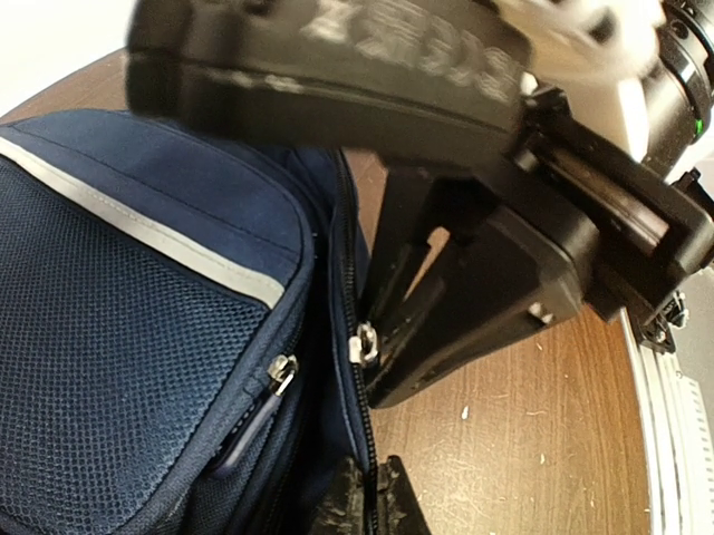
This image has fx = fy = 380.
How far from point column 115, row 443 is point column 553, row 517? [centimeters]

Roughly 23.6 cm.

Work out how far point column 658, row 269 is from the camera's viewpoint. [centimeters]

Roughly 6.6 cm from the viewpoint.

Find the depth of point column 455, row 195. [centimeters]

I'd estimate 9.3 cm.

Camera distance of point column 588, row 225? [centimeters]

It's 6.8 cm away.

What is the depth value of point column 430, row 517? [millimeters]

About 168 mm.

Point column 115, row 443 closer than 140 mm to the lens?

yes

